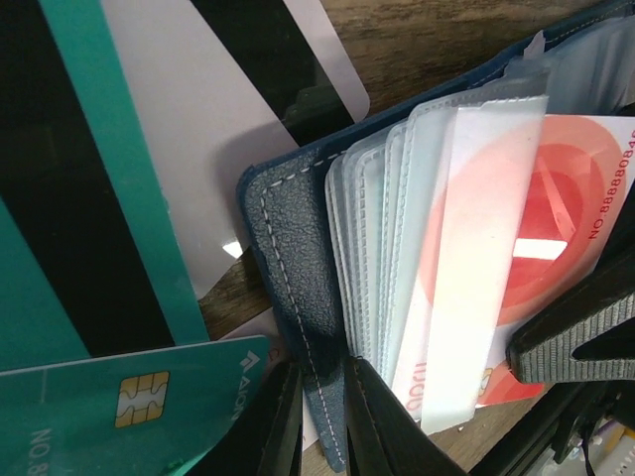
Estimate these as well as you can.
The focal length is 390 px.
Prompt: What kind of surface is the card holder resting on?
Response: It is resting on a brown surface with a wood grain look.

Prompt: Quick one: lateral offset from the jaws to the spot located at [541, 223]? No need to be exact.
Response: 5 cm right

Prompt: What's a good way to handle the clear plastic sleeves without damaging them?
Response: Turn them gently by the edges.

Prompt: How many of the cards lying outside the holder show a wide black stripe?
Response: Two of the loose cards show a wide black stripe.

